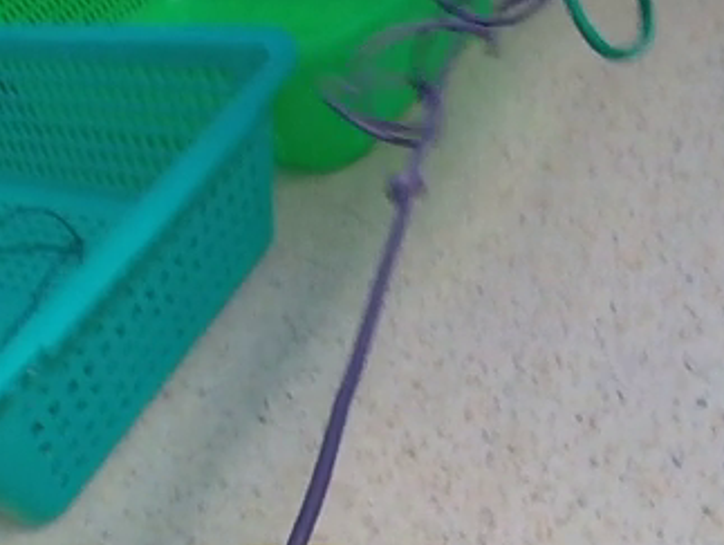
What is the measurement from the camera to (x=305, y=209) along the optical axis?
48.4cm

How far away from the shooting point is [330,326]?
1.348ft

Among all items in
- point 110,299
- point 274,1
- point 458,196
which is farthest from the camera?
point 274,1

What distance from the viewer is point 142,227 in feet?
1.047

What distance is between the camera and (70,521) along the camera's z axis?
357 millimetres

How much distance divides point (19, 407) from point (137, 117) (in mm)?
219

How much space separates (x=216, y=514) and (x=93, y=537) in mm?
54

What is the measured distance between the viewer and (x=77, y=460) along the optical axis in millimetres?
349

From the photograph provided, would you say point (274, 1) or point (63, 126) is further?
point (274, 1)

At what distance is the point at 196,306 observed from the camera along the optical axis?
0.400m

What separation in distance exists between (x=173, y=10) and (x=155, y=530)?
0.508 metres

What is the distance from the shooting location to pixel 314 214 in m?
0.478

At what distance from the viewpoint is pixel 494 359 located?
37.4cm

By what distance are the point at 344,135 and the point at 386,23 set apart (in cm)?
7.0

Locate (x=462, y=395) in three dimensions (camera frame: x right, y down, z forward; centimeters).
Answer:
(4.1, 5.1, 36.3)

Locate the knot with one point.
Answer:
(404, 187)

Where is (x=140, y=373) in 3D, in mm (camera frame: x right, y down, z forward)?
(-96, 44, 371)

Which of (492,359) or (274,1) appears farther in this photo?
(274,1)
